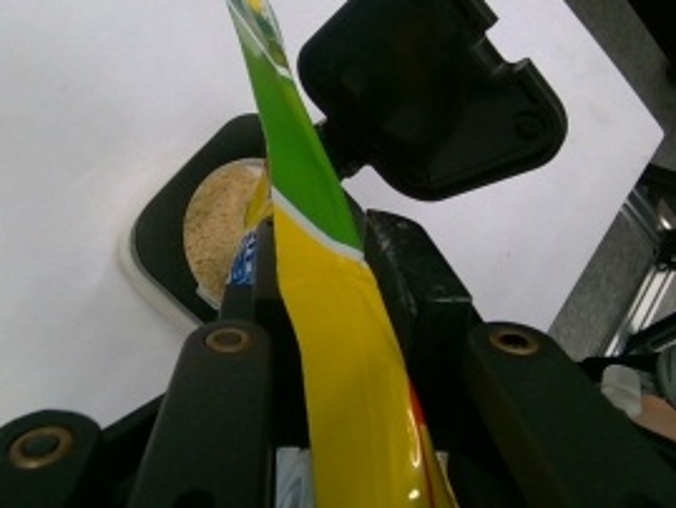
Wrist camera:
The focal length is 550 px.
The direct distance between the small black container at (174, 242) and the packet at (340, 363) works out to 4.6 in.
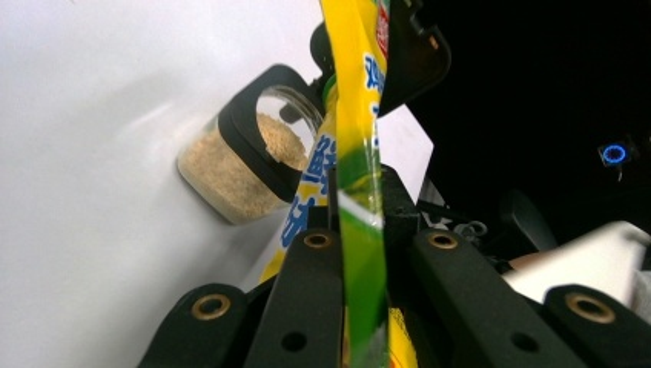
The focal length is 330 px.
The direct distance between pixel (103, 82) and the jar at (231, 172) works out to 4.1 in.
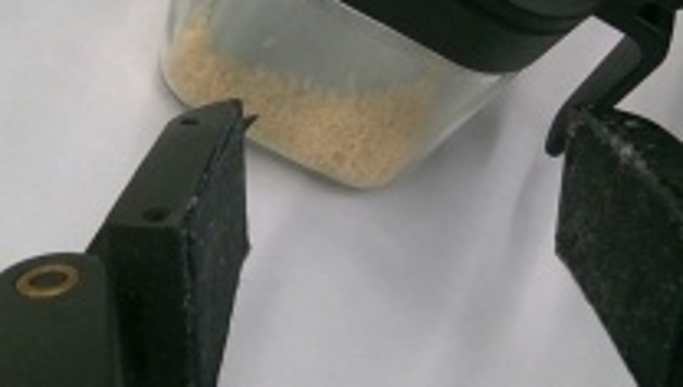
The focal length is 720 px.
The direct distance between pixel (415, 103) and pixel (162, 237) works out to 3.4 in.
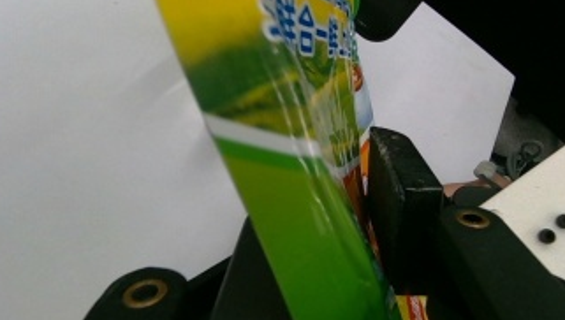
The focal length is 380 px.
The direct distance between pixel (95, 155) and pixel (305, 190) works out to 9.4 in.
